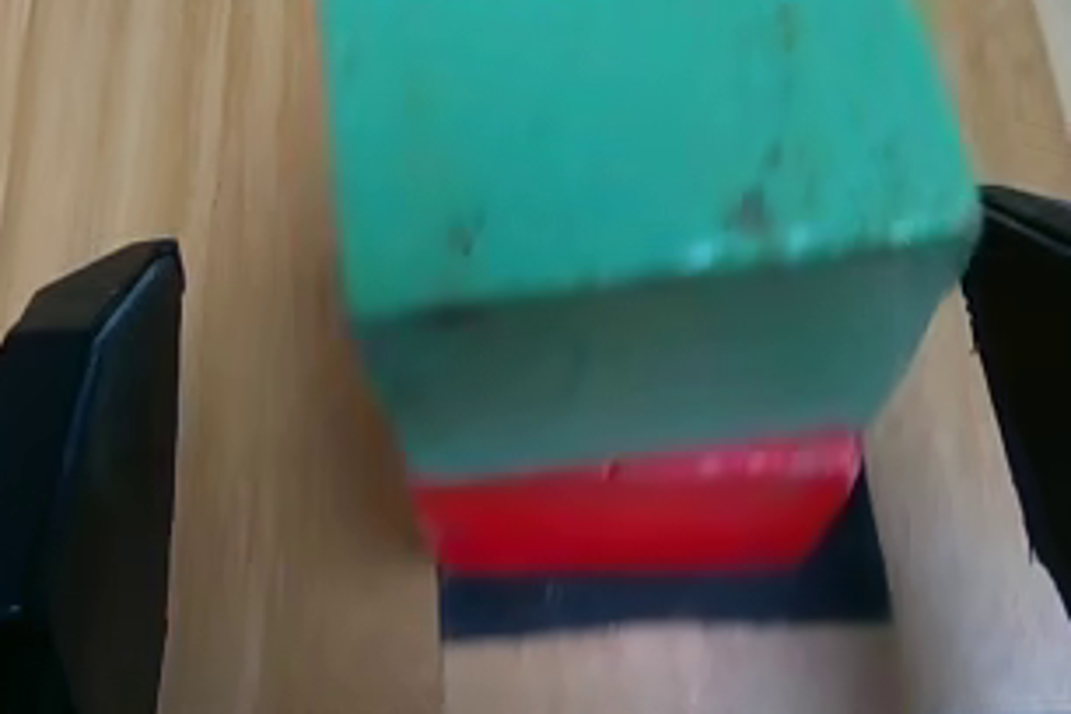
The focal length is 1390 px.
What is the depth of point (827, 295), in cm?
9.0
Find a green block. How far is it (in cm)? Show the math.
Location: (628, 82)
Edges: (333, 158), (937, 76)
Apparent span = sqrt((937 - 333)**2 + (158 - 76)**2) = 610 px
Actual span ~ 3.9 cm
Distance = focal length * actual span / apparent span = 1390 * 3.9 / 610 = 8.9 cm
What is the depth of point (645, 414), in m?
0.11
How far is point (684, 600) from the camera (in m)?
0.15
